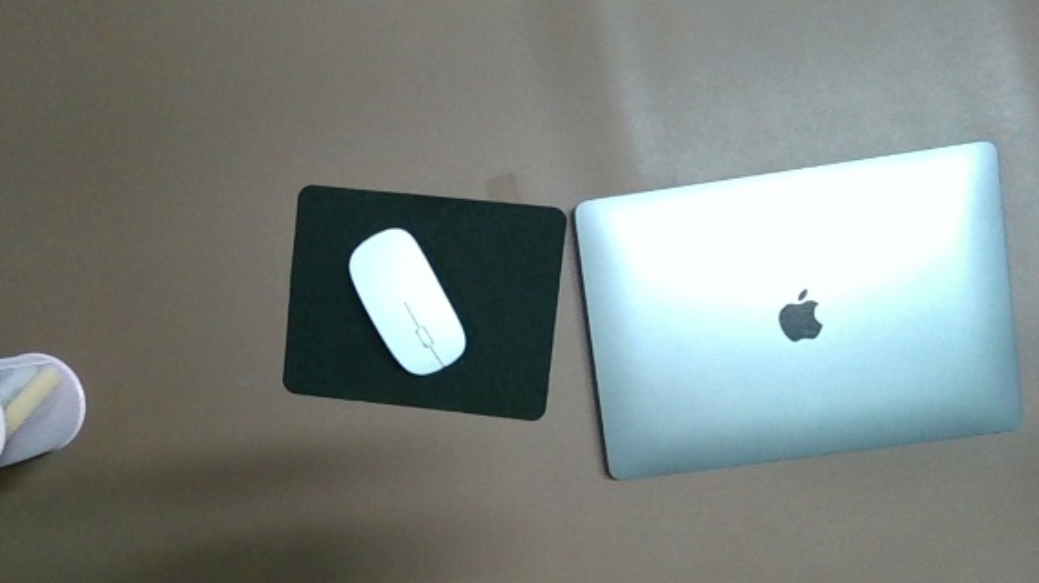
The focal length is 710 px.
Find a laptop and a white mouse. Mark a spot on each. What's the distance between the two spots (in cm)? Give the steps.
Laptop: at (810, 312), depth ≈ 51.3 cm
White mouse: at (403, 299), depth ≈ 51.7 cm
Difference in the image plane ≈ 29.7 cm
Depth difference = 51.7 - 51.3 = 0.4 cm
Total distance = sqrt(difference in the image plane^2 + depth difference^2) = sqrt(29.7^2 + 0.4^2) = 29.7 cm
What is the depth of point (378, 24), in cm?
52.8
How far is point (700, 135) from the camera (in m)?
0.516
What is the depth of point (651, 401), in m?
0.526
